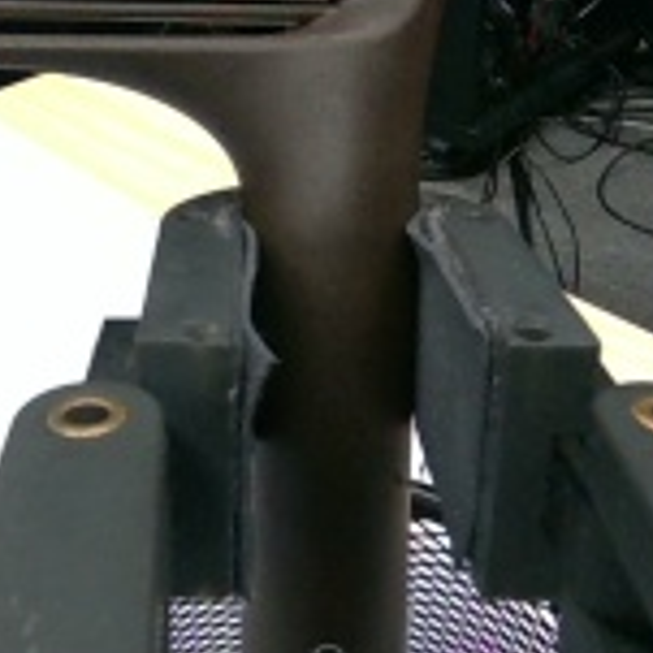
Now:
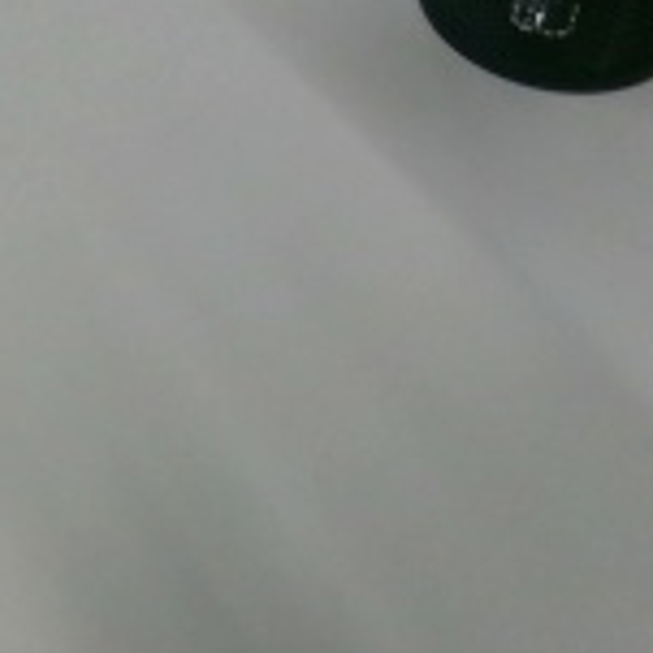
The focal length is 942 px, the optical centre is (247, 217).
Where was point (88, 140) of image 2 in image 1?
out of view
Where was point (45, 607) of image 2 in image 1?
out of view
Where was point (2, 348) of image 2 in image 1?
out of view
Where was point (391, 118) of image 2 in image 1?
out of view
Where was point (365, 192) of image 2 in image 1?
out of view
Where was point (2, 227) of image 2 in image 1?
out of view
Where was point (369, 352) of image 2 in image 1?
out of view
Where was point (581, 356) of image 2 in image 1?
out of view
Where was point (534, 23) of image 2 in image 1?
out of view
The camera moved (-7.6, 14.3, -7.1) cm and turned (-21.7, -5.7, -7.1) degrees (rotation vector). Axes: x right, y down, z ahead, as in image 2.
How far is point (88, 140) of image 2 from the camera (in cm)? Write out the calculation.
In image 1: out of view, so can't triangulate
Estimated depth ≈ 25.3 cm
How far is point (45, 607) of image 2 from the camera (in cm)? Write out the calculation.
In image 1: out of view, so can't triangulate
Estimated depth ≈ 18.4 cm
